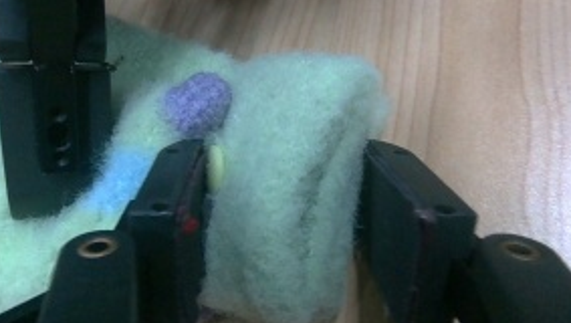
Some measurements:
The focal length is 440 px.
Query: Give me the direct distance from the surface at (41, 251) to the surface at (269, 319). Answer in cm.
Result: about 5.6 centimeters
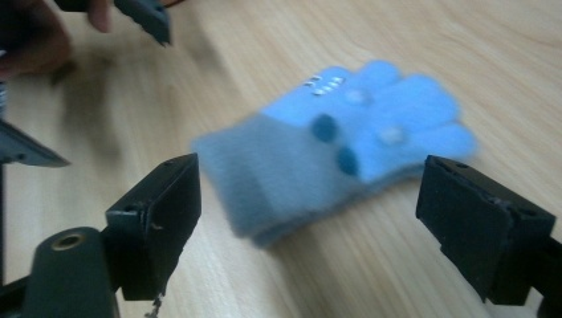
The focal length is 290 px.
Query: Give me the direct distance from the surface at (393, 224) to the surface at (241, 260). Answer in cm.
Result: about 7.7 centimeters
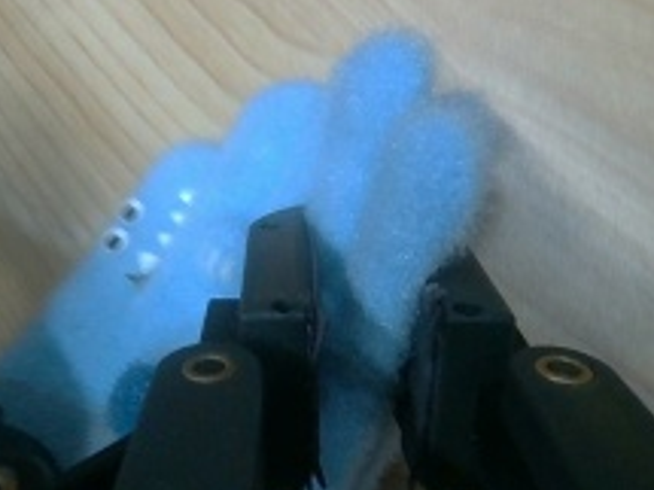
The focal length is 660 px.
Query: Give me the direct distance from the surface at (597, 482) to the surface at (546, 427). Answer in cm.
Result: about 0.8 centimeters
